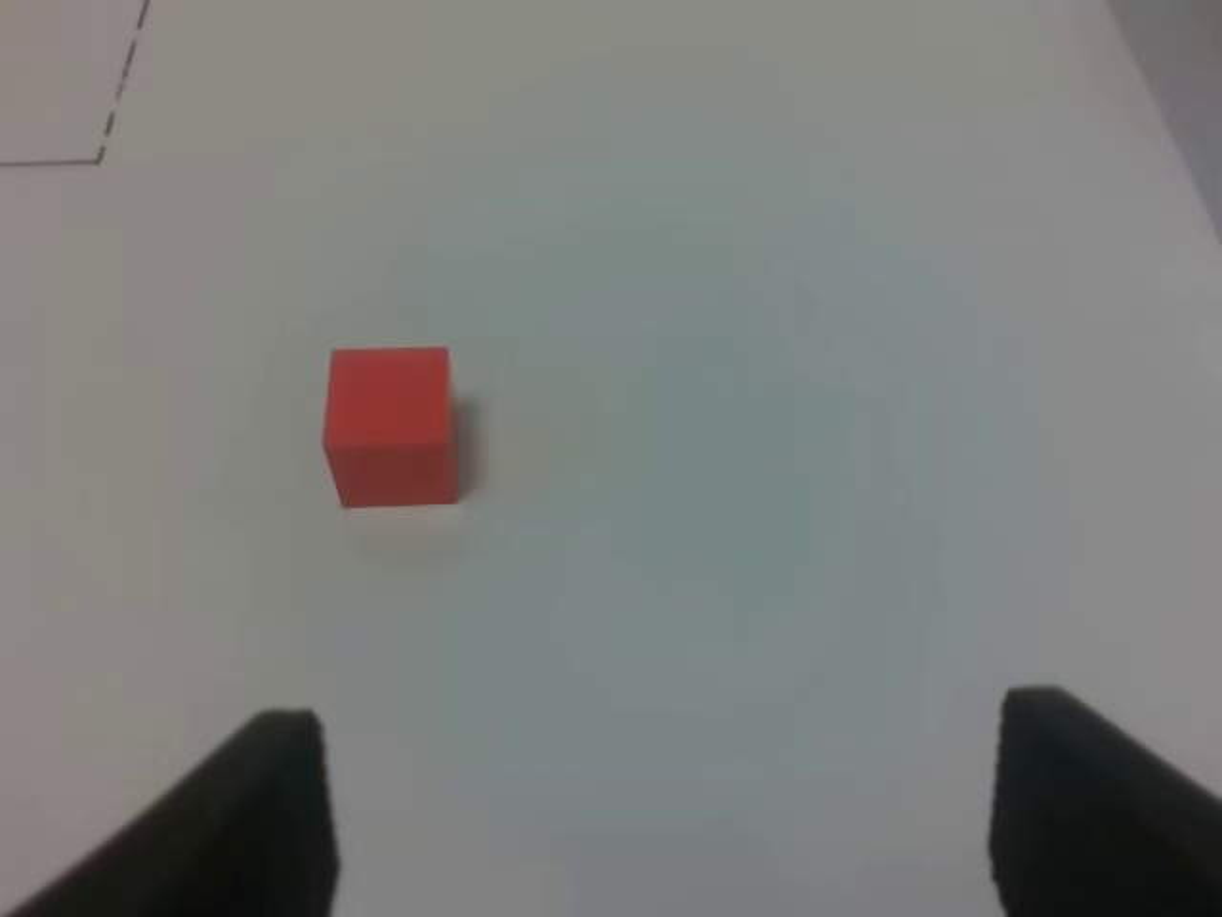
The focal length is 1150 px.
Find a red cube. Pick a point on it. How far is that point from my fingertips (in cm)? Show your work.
Where the fingertips would meet: pixel (651, 761), depth ≈ 12.0 cm
Red cube: pixel (388, 426), depth ≈ 38.1 cm
Ahead = object depth - fingertip depth = 38.1 - 12.0 = 26.1 cm
Right of the fingertips ≈ -7.7 cm
Down from the fingertips ≈ -4.4 cm
Total distance = √(ahead² + right² + down²) = √(26.1² + (-7.7)² + (-4.4)²) = 27.6 cm
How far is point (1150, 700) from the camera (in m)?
0.363
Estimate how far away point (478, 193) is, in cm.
50.4
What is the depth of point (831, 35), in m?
0.572
